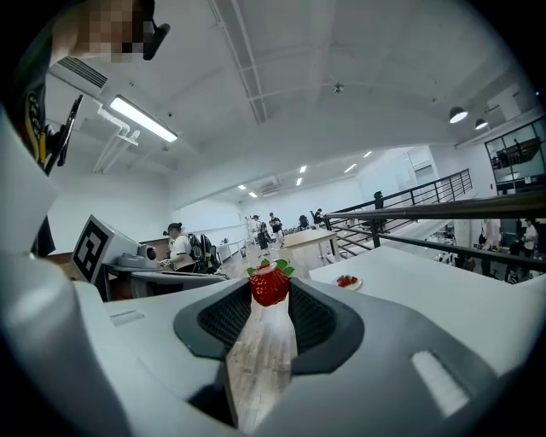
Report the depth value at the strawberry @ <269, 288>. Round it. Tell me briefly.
The z-distance from the camera to the strawberry @ <269, 288> is 9 cm.
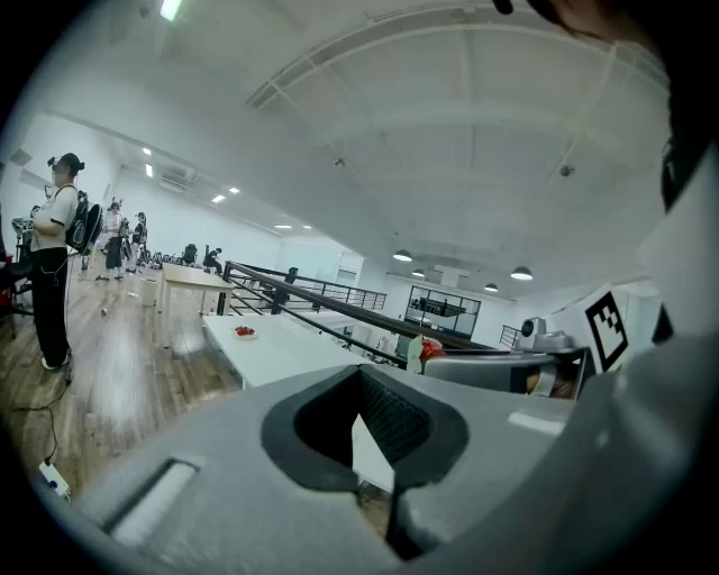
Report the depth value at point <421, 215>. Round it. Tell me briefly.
The z-distance from the camera to point <421, 215> is 464 cm.
